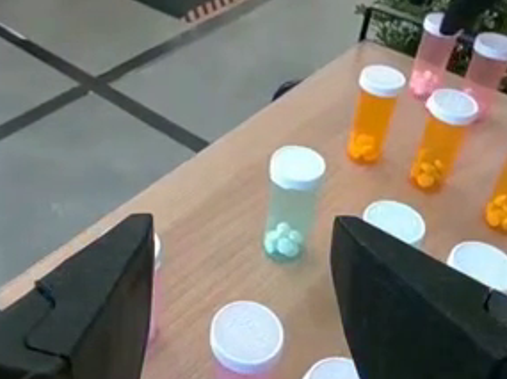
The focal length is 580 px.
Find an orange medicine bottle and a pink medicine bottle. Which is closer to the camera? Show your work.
Orange medicine bottle: at (381, 79), depth ~ 35.0 cm
Pink medicine bottle: at (436, 43), depth ~ 40.9 cm
Comparison: 35.0 < 40.9
Closer to the camera: orange medicine bottle
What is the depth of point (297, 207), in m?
0.290
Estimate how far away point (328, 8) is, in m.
2.821
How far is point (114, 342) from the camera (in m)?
0.071
